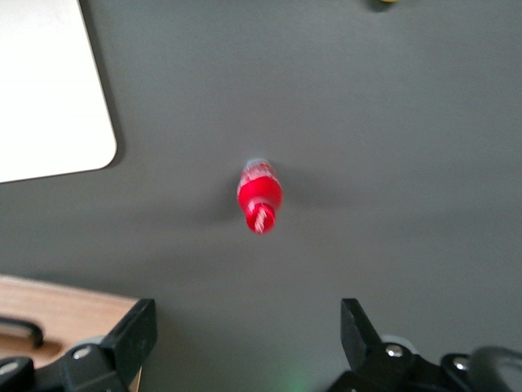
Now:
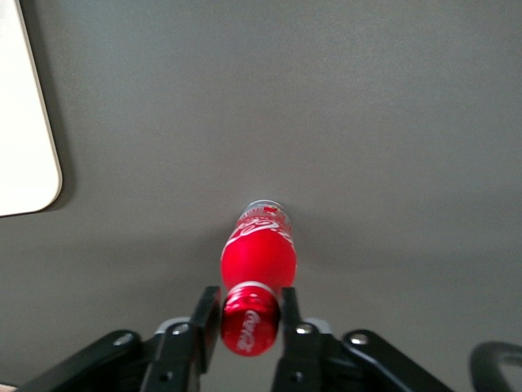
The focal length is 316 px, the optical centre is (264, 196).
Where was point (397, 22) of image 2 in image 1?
[351, 33]
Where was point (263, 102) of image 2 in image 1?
[257, 90]
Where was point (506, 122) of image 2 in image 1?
[424, 105]
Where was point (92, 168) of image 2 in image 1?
[137, 138]
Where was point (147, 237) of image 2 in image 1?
[177, 186]
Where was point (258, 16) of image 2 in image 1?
[254, 29]
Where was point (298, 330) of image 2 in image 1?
on the gripper
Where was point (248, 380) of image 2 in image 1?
[248, 283]
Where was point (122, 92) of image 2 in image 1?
[158, 83]
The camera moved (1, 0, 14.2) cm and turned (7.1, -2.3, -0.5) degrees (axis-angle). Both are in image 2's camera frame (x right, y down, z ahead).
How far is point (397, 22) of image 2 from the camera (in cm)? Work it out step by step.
In image 1: (351, 33)
Lens distortion: small
With the camera's turn undone = (351, 33) rotated by (-7.1, 2.3, 0.5) degrees = (361, 79)
Shift in y = 79 - 22 = 57 px
Pixels from centre = 79 - 196 = -117 px
Depth = (focal length * move down - pixels from centre * move ahead) / shift = (316 * 0 - (-117) * 14.2) / 57 = (0 - (-1661.4)) / 57 = 1661.4 / 57 = 29.1 cm
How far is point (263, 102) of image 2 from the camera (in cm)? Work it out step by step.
In image 1: (257, 90)
Lens distortion: small
With the camera's turn undone = (257, 90) rotated by (-7.1, 2.3, 0.5) degrees = (270, 132)
Shift in y = 132 - 102 = 30 px
Pixels from centre = 132 - 196 = -64 px
Depth = (focal length * move down - pixels from centre * move ahead) / shift = (316 * 0 - (-64) * 14.2) / 30 = (0 - (-908.8)) / 30 = 908.8 / 30 = 30.3 cm
